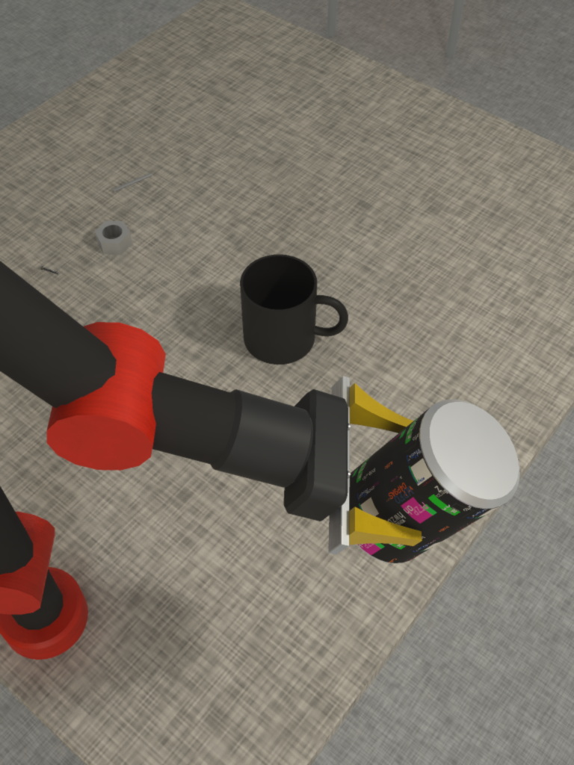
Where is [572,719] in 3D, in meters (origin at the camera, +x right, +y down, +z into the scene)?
(0.499, 0.587, 1.496)

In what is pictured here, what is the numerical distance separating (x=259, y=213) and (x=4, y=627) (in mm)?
601

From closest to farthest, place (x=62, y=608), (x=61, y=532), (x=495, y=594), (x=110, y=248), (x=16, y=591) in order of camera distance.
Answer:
(x=16, y=591)
(x=62, y=608)
(x=61, y=532)
(x=110, y=248)
(x=495, y=594)

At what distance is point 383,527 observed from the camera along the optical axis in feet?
1.73

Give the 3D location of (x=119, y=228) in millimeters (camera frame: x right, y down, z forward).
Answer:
(-210, -193, 1072)

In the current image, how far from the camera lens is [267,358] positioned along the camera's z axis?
3.159 ft

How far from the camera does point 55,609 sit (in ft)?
2.46

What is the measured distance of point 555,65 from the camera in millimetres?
2612

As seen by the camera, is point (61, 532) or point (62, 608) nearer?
point (62, 608)

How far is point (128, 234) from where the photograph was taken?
3.485ft

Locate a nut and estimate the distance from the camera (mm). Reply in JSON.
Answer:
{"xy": [110, 232], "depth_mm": 1079}

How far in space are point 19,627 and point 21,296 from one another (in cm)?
43.3

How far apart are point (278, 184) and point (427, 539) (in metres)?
0.70

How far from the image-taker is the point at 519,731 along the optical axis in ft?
4.87

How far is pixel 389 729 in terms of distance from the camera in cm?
148.5

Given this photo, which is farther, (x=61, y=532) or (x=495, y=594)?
(x=495, y=594)

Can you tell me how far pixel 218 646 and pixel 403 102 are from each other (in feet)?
2.72

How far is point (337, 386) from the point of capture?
57.5cm
